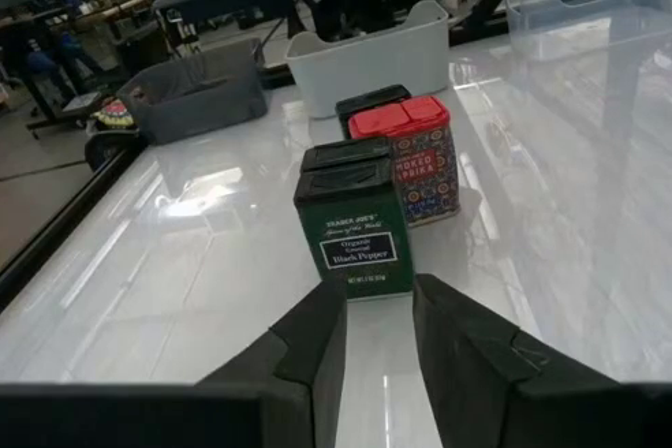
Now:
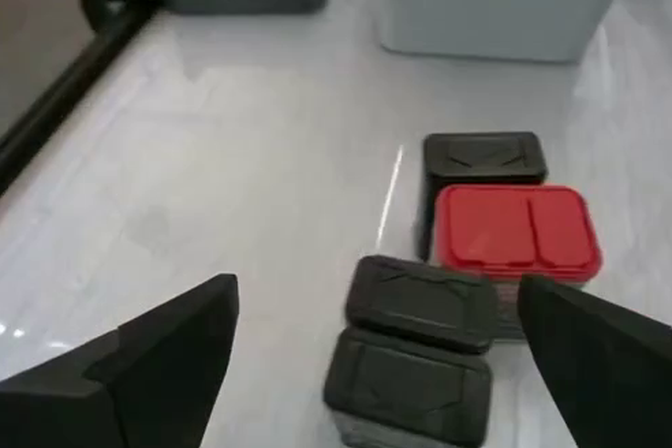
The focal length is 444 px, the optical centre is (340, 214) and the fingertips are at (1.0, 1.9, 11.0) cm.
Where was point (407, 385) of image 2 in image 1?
[342, 178]
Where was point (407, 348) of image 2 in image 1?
[340, 168]
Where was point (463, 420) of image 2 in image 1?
[377, 179]
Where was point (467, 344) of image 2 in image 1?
[375, 156]
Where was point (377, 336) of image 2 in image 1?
[321, 170]
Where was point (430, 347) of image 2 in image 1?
[354, 163]
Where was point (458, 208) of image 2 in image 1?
[360, 118]
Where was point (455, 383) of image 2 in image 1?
[370, 169]
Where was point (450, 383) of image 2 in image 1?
[367, 170]
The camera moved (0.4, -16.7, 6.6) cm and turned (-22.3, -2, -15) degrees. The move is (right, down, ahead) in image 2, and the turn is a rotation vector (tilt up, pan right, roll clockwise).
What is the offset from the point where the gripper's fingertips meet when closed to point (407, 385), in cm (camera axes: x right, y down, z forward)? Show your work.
In image 1: (342, 178)
Lens distortion: small
With the camera's turn undone = (342, 178) rotated by (22.3, 2, 15) degrees = (394, -5)
Parallax in y = -5 − 385 = -390 px
Pixels from centre = -5 − 214 = -219 px
Depth = (focal length × move down − pixels from centre × move ahead) ÷ parallax = (444 × (-16.7) − (-219) × 6.6) ÷ (-390) = (-7414.8 − (-1445.4)) ÷ (-390) = -5969.4 ÷ (-390) = 15.3 cm
Right of the camera = (x − centre x) × depth ÷ focal length = (407 − 340) × 15.3 ÷ 444 = 2.3 cm
Down from the camera = (y − centre y) × depth ÷ focal length = (385 − 214) × 15.3 ÷ 444 = 5.9 cm
From the fingertips = (right, down, depth) − fingertips = (2.3, 5.9, 15.3) − (1.0, 1.9, 11.0) = (1.3, 4.0, 4.3) cm
Is that point where the fingertips would close? no
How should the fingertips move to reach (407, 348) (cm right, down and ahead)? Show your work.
In image 1: (340, 168)
Lens distortion: small
With the camera's turn undone = (340, 168) rotated by (22.3, 2, 15) degrees = (395, -18)
Parallax in y = -18 − 348 = -366 px
Pixels from centre = -18 − 214 = -232 px
Depth = (focal length × move down − pixels from centre × move ahead) ÷ parallax = (444 × (-16.7) − (-232) × 6.6) ÷ (-366) = (-7414.8 − (-1531.2)) ÷ (-366) = -5883.6 ÷ (-366) = 16.1 cm
Right of the camera = (x − centre x) × depth ÷ focal length = (407 − 340) × 16.1 ÷ 444 = 2.4 cm
Down from the camera = (y − centre y) × depth ÷ focal length = (348 − 214) × 16.1 ÷ 444 = 4.9 cm
From the fingertips = (right, down, depth) − fingertips = (2.4, 4.9, 16.1) − (1.0, 1.9, 11.0) = (1.4, 3.0, 5.1) cm
Is that point where the fingertips would close? no
